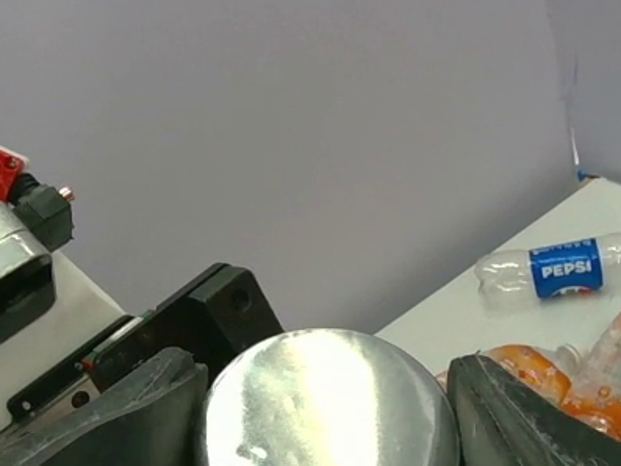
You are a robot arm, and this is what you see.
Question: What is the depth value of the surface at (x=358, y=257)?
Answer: Around 34.5 inches.

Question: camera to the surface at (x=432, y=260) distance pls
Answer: About 36.8 inches.

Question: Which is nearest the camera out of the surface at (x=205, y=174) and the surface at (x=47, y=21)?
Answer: The closer one is the surface at (x=47, y=21).

